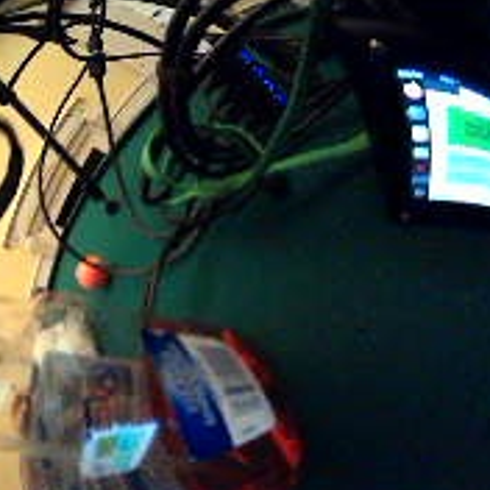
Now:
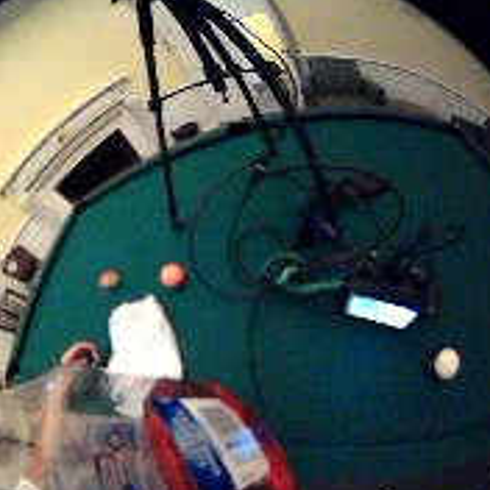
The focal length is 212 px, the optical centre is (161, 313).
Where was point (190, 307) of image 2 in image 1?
[117, 311]
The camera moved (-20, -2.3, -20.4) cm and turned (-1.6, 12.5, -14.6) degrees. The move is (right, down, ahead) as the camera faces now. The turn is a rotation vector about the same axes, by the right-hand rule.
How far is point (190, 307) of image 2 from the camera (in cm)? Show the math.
Match in image 1: (117, 311)
Lens distortion: small
With the camera's turn undone = (117, 311) rotated by (1.6, -12.5, 14.6) degrees = (69, 287)
Disparity in x = 69 - 190 = -121 px
Pixels from centre = 69 - 161 = -92 px
Depth = (focal length × move right - pixels from centre × move ahead) / disparity = (212 × (-20) - (-92) × (-20.4)) / (-121) = (-4240 - 1876.8) / (-121) = -6116.8 / (-121) = 50.6 cm
